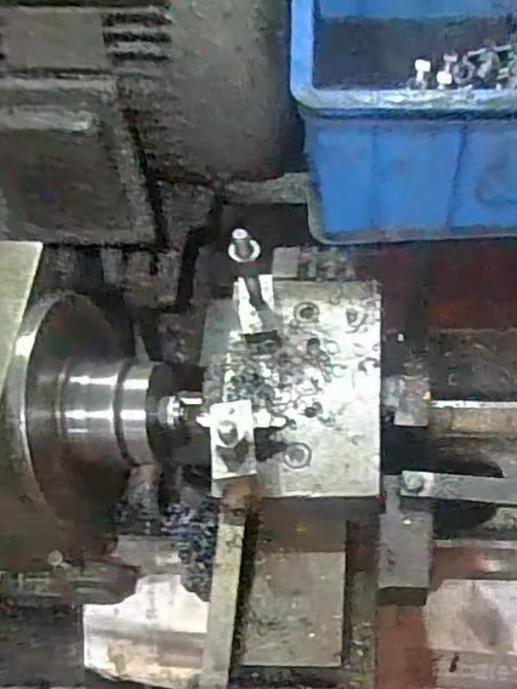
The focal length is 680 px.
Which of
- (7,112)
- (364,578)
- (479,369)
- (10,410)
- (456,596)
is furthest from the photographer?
(479,369)

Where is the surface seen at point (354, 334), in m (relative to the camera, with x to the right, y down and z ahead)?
(0.074, -0.005, 0.509)

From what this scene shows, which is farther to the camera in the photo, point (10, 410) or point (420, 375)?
point (420, 375)

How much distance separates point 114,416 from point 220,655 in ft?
0.541

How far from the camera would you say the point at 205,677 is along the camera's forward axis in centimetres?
41.1

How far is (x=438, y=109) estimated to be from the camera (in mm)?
533

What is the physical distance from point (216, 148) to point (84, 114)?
4.47 inches

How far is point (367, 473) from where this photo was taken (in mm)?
445

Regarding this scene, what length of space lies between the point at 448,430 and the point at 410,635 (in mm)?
187

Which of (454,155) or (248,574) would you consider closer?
(248,574)

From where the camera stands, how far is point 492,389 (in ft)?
2.232

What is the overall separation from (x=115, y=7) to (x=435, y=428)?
0.424 metres

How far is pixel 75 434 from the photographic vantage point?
447 millimetres

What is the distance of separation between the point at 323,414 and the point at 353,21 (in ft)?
1.537

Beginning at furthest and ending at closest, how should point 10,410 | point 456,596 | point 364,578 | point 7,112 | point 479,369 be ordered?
1. point 479,369
2. point 7,112
3. point 456,596
4. point 364,578
5. point 10,410

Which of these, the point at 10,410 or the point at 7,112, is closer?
the point at 10,410

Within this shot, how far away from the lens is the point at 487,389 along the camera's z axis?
68.0cm

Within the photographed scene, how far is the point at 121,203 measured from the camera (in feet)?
2.147

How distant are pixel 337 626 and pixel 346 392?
16.4cm

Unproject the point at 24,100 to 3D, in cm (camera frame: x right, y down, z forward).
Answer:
(-17.1, -17.9, 60.4)

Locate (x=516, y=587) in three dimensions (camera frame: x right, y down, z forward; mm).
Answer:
(216, 204, 520)

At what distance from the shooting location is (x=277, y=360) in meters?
0.508

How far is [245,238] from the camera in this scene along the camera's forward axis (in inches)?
18.41
